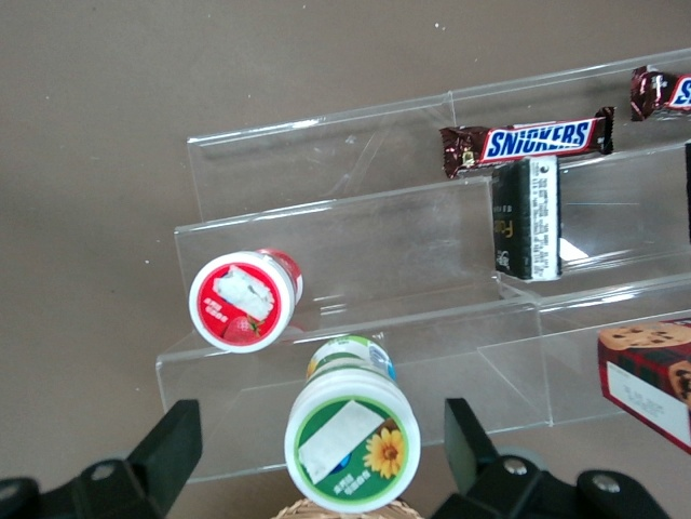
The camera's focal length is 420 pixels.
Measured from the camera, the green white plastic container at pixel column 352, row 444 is 0.16 meters away.
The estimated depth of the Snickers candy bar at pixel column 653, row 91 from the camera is 0.35 meters.
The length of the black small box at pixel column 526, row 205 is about 0.07 meters.
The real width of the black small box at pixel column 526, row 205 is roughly 0.04 meters.
